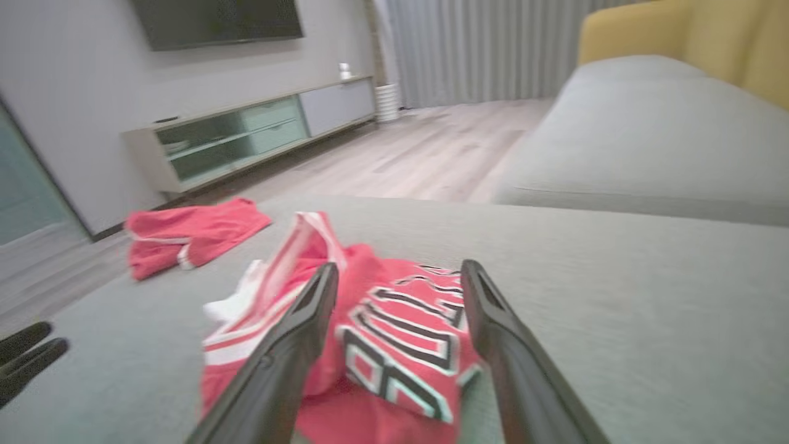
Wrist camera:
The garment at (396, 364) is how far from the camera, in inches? The depth is 5.4 in.
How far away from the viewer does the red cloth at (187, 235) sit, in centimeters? Approximately 38.9 cm.
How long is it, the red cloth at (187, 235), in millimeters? Looks like 176 mm.
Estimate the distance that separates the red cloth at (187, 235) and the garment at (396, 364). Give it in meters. I'd say 0.375 m.
